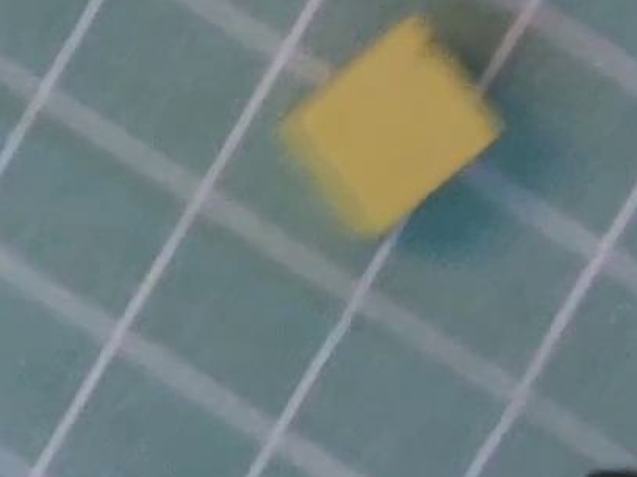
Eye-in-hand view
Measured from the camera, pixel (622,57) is 0.377m away.
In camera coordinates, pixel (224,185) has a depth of 0.363m.
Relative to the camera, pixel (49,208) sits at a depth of 0.357m.
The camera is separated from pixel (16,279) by 0.355m.
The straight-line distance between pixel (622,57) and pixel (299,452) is 0.130m.
